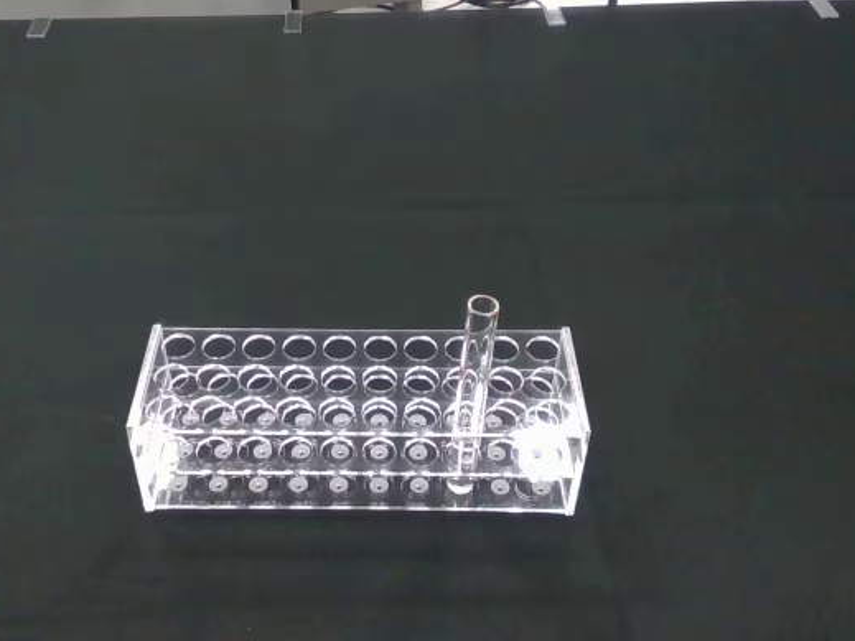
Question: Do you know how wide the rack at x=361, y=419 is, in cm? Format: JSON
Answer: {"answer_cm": 10.4}

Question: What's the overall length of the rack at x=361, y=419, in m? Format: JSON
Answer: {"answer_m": 0.245}

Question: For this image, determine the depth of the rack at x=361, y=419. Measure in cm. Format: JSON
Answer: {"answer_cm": 56.5}

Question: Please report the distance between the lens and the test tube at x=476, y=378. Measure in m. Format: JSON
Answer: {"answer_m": 0.539}

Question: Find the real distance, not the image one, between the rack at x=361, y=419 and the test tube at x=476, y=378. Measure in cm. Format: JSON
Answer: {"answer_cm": 7.2}

